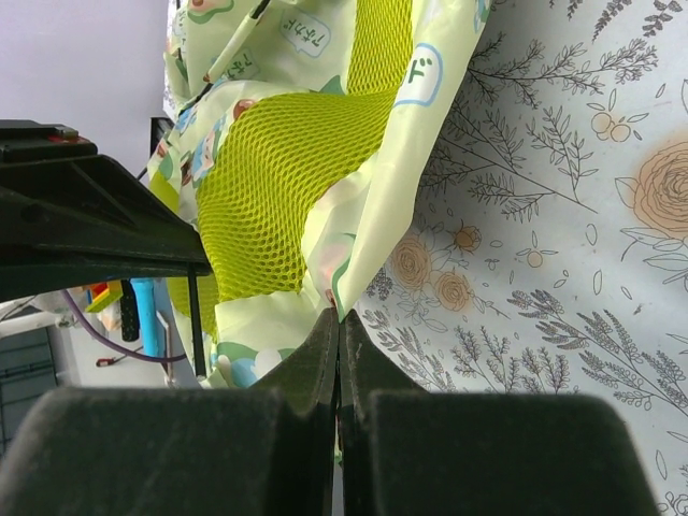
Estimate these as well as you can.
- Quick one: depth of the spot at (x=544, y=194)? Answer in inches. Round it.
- roughly 9 inches
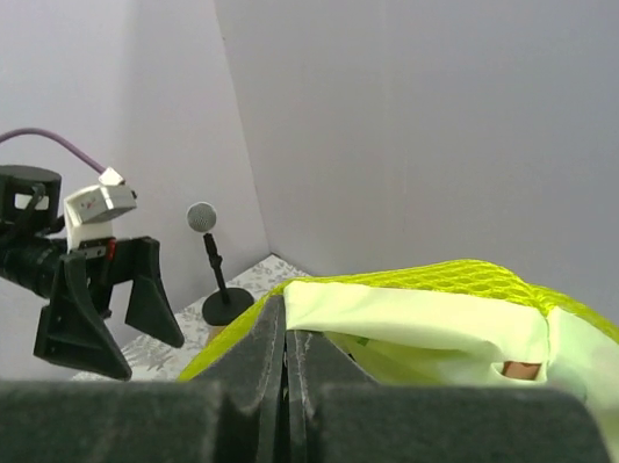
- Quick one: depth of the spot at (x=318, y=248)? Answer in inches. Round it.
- roughly 40 inches
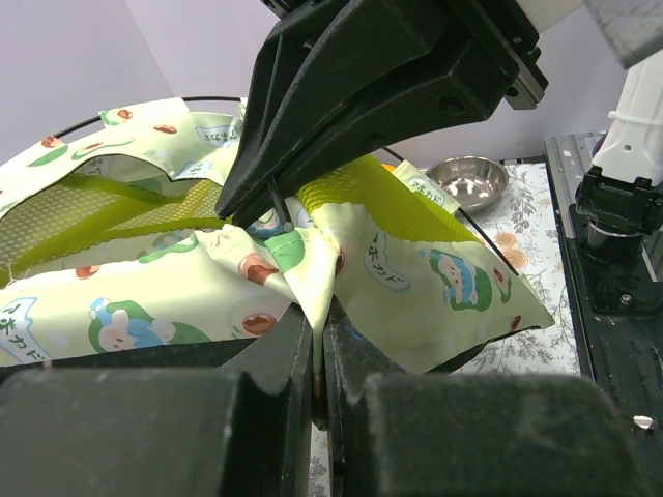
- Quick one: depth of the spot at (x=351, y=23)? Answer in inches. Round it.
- roughly 4 inches
